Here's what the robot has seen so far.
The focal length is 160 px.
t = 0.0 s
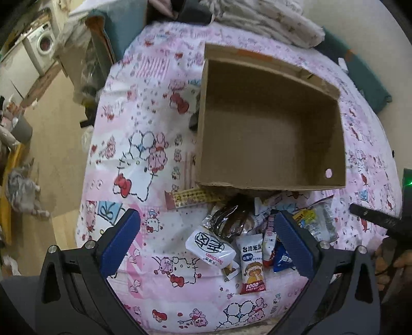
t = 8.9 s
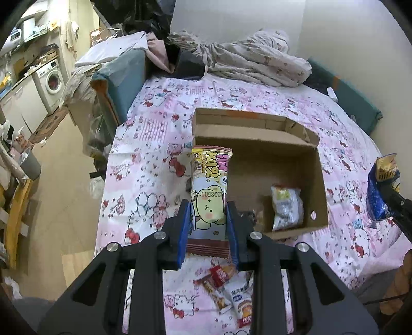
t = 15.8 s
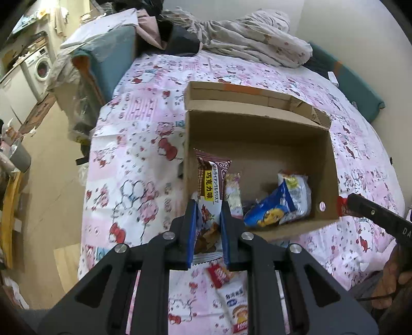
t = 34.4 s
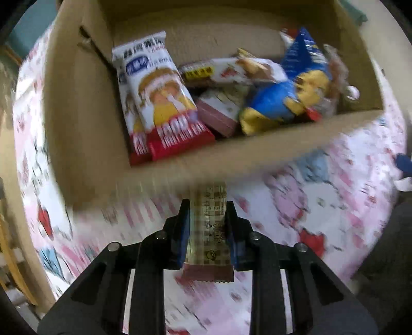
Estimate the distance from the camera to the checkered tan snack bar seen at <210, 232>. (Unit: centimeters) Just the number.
10.7
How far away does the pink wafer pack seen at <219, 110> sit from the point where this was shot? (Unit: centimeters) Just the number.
11.6
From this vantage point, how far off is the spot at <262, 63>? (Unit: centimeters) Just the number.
10.0
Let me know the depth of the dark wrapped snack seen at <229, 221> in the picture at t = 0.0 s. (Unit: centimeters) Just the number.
23.0
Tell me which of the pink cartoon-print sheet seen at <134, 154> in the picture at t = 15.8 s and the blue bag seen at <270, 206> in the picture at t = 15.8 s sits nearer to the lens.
blue bag
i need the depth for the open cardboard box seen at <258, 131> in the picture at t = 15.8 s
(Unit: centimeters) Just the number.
27.7
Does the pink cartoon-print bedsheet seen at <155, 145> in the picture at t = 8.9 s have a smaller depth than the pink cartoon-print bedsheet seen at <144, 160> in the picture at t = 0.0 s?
no
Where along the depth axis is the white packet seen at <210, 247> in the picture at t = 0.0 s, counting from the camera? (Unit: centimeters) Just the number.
20.0
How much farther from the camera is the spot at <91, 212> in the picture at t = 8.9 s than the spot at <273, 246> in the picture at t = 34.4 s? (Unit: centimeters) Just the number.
67.6
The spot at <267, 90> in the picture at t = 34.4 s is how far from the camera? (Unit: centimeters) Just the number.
10.3
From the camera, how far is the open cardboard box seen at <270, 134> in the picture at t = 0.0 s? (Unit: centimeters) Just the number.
30.6
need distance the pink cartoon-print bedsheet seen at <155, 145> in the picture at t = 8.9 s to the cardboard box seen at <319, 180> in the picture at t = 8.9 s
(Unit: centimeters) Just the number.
45.0
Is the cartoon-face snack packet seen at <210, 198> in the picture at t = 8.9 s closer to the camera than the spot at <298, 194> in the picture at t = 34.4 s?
yes
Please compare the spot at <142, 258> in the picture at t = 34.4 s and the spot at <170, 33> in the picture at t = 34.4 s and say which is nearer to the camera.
spot at <142, 258> in the picture at t = 34.4 s
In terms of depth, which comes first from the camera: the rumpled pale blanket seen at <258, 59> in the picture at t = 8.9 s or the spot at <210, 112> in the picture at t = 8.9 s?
spot at <210, 112> in the picture at t = 8.9 s
